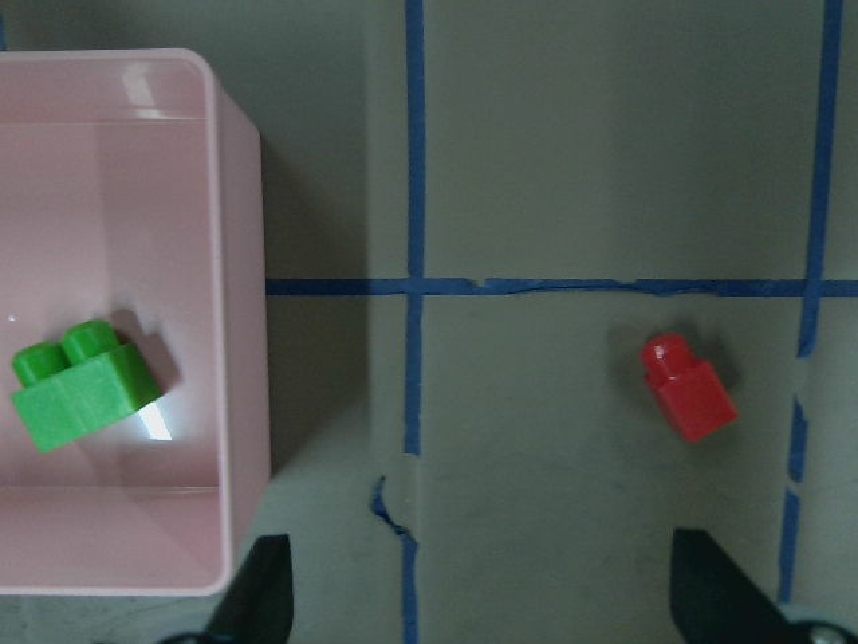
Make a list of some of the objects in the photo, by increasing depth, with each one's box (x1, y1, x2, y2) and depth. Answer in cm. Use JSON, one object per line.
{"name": "green toy block", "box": [12, 319, 161, 452], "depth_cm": 34.2}
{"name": "red toy block", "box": [641, 333, 737, 441], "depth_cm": 34.6}
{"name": "pink plastic bin", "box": [0, 50, 269, 594], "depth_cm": 35.8}

